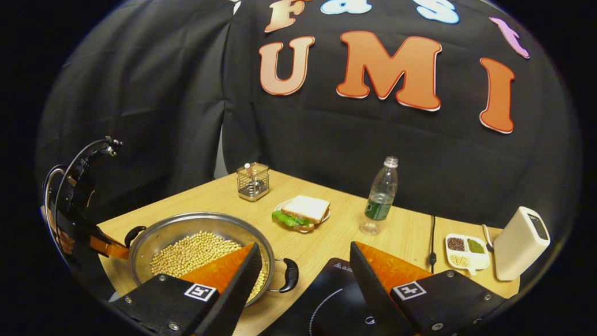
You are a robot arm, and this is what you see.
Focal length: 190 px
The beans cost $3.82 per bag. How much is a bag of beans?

A bag of beans costs $3.82.

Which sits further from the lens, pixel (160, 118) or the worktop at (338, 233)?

pixel (160, 118)

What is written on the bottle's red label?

The label on the bottle is green, not red, and its writing is too small to read clearly.

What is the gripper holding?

Nothing; it's empty.

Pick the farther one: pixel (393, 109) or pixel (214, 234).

pixel (393, 109)

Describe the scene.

A gripper with orange fingers reaches over a light wooden table set against black fabric with colourful letters on it. On the table are a metal pan full of small yellowish beans, a sandwich, a clear bottle, a small wire basket and a flat black cooktop. To the right are a small white divided dish and a white device.

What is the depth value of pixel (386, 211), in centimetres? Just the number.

37.7

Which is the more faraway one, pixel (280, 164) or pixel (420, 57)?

pixel (280, 164)

